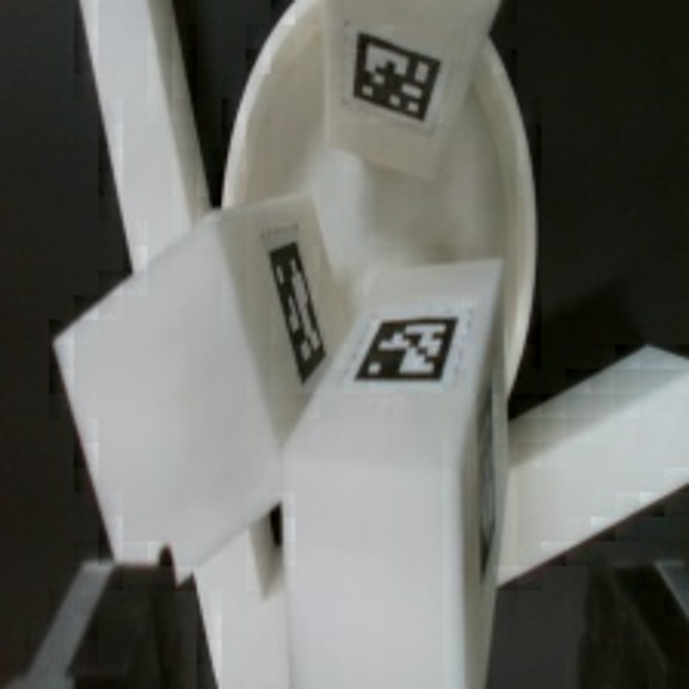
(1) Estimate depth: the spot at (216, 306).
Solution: About 9.5 centimetres
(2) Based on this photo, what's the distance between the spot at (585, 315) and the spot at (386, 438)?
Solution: About 13.0 centimetres
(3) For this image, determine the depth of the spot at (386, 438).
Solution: About 9.0 centimetres
